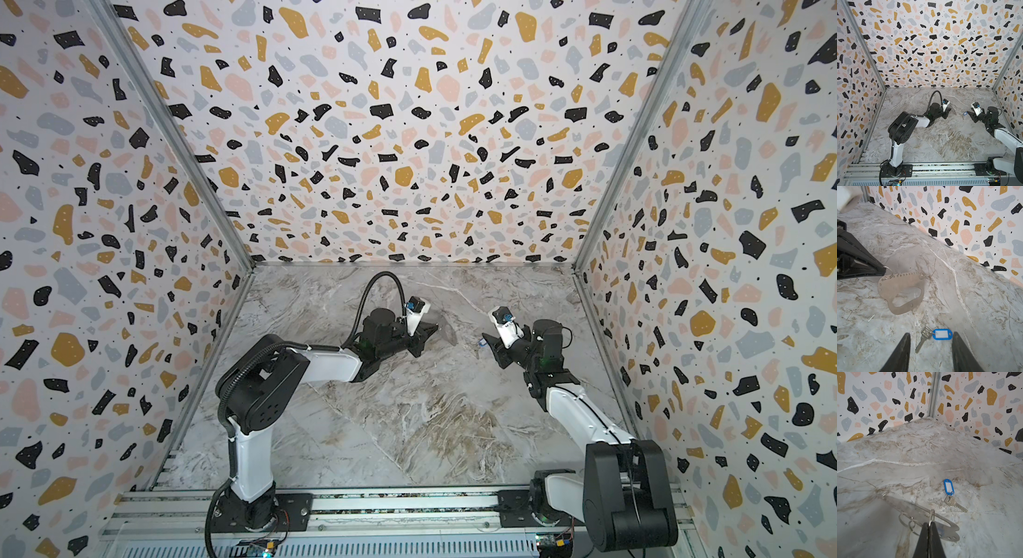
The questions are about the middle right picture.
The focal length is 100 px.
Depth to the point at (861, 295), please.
It's about 27.5 cm away.
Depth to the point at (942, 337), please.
It's about 24.0 cm away.
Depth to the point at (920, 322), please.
It's about 25.6 cm away.
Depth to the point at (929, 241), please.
It's about 48.9 cm away.
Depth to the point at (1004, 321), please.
It's about 29.2 cm away.
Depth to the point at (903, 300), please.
It's about 28.5 cm away.
